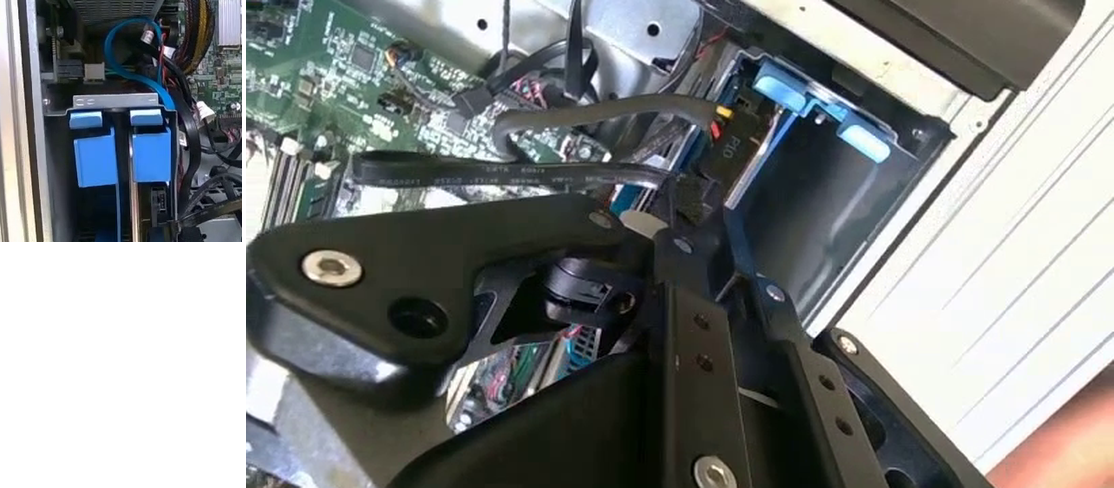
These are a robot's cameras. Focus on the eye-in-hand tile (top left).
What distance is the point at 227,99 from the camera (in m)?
0.316

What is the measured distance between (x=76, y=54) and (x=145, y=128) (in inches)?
2.82

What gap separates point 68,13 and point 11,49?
147 mm

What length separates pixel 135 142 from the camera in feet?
0.589

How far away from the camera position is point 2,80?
0.331m

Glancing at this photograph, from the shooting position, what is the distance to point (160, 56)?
228 mm

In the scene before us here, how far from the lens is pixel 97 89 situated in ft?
0.745

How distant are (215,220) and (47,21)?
177 mm

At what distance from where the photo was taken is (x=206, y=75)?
0.313 m

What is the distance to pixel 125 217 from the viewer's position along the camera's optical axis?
0.224 metres

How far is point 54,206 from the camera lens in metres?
0.199

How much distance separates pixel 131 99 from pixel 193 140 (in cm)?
5.9

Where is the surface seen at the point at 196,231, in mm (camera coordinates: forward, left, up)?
(151, -34, -50)

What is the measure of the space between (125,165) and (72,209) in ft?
0.300

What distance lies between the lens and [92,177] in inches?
7.11

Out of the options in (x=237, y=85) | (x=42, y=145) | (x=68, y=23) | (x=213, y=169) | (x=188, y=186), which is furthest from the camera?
(x=237, y=85)

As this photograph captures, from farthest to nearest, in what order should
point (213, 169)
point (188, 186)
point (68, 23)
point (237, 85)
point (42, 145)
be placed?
point (237, 85), point (213, 169), point (188, 186), point (68, 23), point (42, 145)

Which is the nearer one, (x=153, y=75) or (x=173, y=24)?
(x=153, y=75)

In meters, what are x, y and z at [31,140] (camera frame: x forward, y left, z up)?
(0.167, 0.043, -0.009)

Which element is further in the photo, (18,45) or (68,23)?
(18,45)

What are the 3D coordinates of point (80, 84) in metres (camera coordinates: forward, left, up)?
(0.225, 0.026, 0.023)

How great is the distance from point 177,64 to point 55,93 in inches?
3.96
